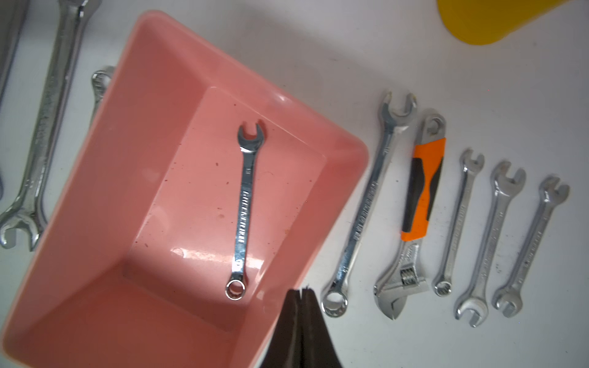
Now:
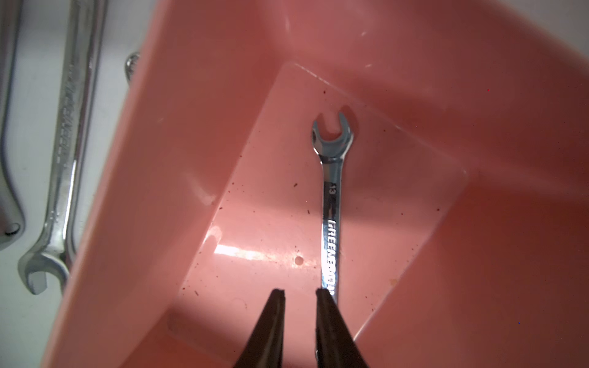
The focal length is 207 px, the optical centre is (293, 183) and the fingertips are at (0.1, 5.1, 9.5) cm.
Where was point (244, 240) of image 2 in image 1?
[182, 203]
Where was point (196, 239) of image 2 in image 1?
[146, 204]
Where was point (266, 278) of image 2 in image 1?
[198, 231]
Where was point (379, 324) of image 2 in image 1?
[278, 264]
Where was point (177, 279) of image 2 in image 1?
[130, 235]
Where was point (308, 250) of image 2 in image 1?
[227, 210]
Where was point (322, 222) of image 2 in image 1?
[239, 192]
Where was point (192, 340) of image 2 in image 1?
[140, 284]
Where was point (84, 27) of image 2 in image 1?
[64, 53]
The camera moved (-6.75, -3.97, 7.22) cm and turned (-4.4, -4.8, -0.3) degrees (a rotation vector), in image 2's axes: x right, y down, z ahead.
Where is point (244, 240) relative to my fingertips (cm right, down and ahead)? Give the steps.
Match in image 1: (182, 203)
Lens distortion: small
Without the rotation = (182, 203) rotated by (4.4, 4.8, 0.3) degrees = (204, 186)
Parallax in y = 186 − 240 = -54 px
Pixels from centre = 186 − 183 = 3 px
Depth = (focal length × move down − pixels from centre × move ahead) ÷ parallax = (207 × (-3.97) − 3 × 7.22) ÷ (-54) = (-821.79 − 21.66) ÷ (-54) = -843.45 ÷ (-54) = 15.6 cm
Right of the camera ≈ -3.7 cm
Down from the camera ≈ 4.0 cm
Offset = (right, down, depth) − fingertips = (-3.7, 4.0, 15.6) − (0.1, 5.1, 9.5) = (-3.8, -1.1, 6.1) cm
Between the fingers? no
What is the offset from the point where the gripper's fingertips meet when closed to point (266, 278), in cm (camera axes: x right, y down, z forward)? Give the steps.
Match in image 1: (198, 231)
Lens distortion: small
Without the rotation = (198, 231) rotated by (4.4, 4.8, 0.3) degrees = (219, 213)
Parallax in y = 213 − 278 = -65 px
Pixels from centre = 213 − 183 = 30 px
Depth = (focal length × move down − pixels from centre × move ahead) ÷ parallax = (207 × (-3.97) − 30 × 7.22) ÷ (-65) = (-821.79 − 216.6) ÷ (-65) = -1038.39 ÷ (-65) = 16.0 cm
Right of the camera ≈ -2.1 cm
Down from the camera ≈ 6.9 cm
Offset = (right, down, depth) − fingertips = (-2.1, 6.9, 16.0) − (0.1, 5.1, 9.5) = (-2.2, 1.8, 6.5) cm
Between the fingers? no
